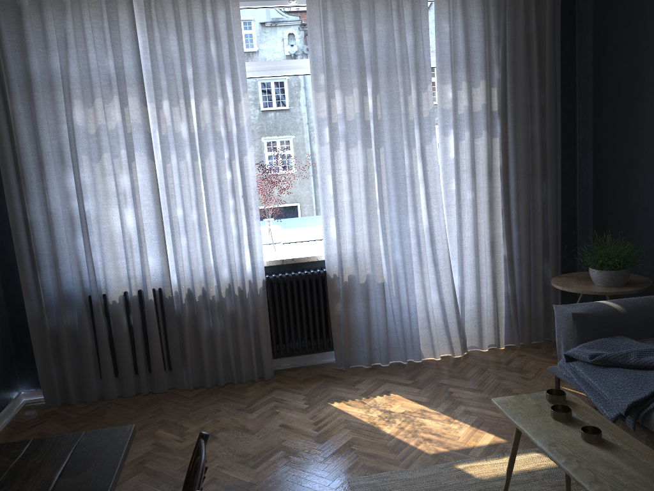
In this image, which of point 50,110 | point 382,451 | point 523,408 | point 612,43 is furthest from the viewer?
point 612,43

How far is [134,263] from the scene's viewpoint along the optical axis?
3860 millimetres

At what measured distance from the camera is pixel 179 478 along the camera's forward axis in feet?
9.38

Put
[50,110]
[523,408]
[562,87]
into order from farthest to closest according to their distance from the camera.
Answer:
[562,87] > [50,110] > [523,408]

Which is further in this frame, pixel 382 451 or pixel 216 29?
pixel 216 29

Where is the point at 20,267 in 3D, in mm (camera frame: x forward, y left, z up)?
(3695, 2002, -85)

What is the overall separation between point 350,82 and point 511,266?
5.88 ft

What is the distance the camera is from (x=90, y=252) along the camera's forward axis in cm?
376

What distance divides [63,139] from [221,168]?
3.36 feet

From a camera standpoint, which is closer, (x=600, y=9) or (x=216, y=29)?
(x=216, y=29)

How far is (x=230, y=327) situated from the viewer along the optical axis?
399cm

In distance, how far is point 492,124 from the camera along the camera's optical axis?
4.04 m

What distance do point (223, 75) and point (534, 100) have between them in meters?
2.20

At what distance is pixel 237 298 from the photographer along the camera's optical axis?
3.93 meters

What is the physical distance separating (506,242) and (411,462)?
6.52ft

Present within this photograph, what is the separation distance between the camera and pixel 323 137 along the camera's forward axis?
153 inches

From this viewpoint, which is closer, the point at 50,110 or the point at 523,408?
the point at 523,408

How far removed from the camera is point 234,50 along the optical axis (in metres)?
3.68

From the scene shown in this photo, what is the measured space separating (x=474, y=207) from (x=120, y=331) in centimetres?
265

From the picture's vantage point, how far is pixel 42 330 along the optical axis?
3788 mm

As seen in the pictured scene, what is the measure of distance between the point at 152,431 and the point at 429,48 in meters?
3.10

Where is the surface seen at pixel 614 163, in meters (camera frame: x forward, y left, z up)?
(3.99, -2.03, 0.64)

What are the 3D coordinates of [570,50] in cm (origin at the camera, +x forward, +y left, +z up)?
(427, -183, 154)
